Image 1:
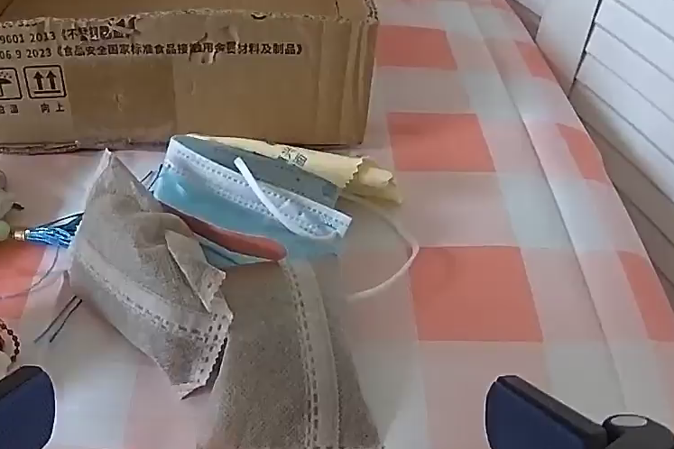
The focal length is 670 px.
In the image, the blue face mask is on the left.
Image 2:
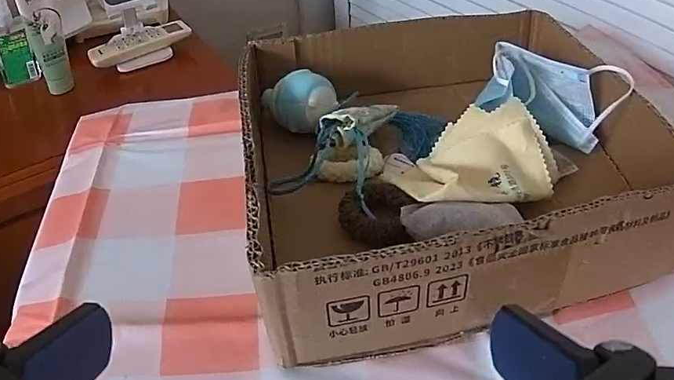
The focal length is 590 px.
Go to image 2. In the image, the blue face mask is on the right.
